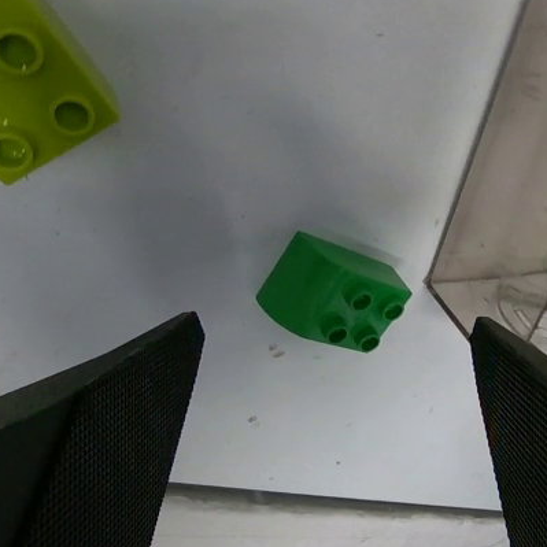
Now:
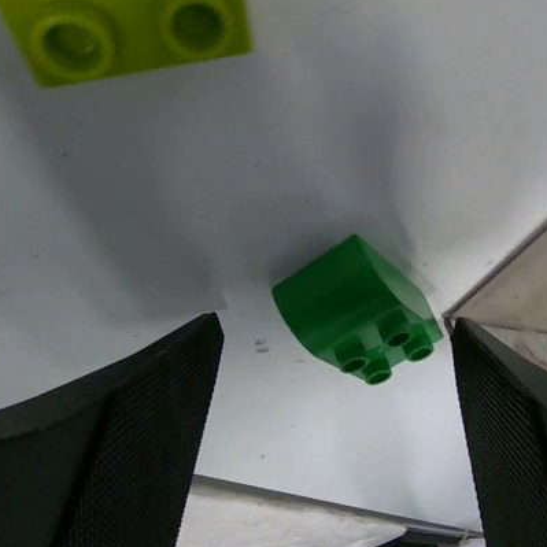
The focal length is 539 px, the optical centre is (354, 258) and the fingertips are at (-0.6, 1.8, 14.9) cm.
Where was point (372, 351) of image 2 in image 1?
[353, 323]
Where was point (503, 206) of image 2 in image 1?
[414, 170]
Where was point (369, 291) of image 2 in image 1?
[327, 273]
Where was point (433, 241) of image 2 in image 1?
[372, 218]
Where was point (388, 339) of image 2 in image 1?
[352, 303]
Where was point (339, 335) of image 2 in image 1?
[317, 315]
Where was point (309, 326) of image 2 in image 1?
[293, 317]
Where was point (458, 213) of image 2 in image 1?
[379, 189]
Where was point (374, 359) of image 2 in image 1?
[361, 328]
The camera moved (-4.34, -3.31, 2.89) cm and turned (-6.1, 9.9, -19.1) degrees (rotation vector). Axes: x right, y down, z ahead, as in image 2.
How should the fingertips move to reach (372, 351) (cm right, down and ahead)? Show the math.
In image 1: (353, 323)
Lens distortion: small
With the camera's turn undone = (353, 323) rotated by (6.1, -9.9, 19.1) degrees = (249, 247)
Shift in x = 249 - 372 = -123 px
Pixels from centre = 249 - 354 = -105 px
Depth = (focal length * move right - pixels from centre * move ahead) / shift = (539 * (-4.34) - (-105) * 2.89) / (-123) = (-2339.26 - (-303.45)) / (-123) = -2035.81 / (-123) = 16.6 cm
Right of the camera = (x - centre x) * depth / focal length = (372 - 354) * 16.6 / 539 = 0.6 cm
Down from the camera = (y - centre y) * depth / focal length = (351 - 258) * 16.6 / 539 = 2.9 cm
From the fingertips = (right, down, depth) - fingertips = (0.6, 2.9, 16.6) - (-0.6, 1.8, 14.9) = (1.2, 1.1, 1.7) cm
Between the fingers? no
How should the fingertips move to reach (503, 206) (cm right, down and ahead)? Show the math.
In image 1: (414, 170)
Lens distortion: small
With the camera's turn undone = (414, 170) rotated by (6.1, -9.9, 19.1) degrees = (358, 121)
Shift in x = 358 - 503 = -145 px
Pixels from centre = 358 - 354 = 4 px
Depth = (focal length * move right - pixels from centre * move ahead) / shift = (539 * (-4.34) - 4 * 2.89) / (-145) = (-2339.26 - 11.56) / (-145) = -2350.82 / (-145) = 16.2 cm
Right of the camera = (x - centre x) * depth / focal length = (503 - 354) * 16.2 / 539 = 4.5 cm
Down from the camera = (y - centre y) * depth / focal length = (206 - 258) * 16.2 / 539 = -1.6 cm
From the fingertips = (right, down, depth) - fingertips = (4.5, -1.6, 16.2) - (-0.6, 1.8, 14.9) = (5.1, -3.4, 1.3) cm
Between the fingers? no
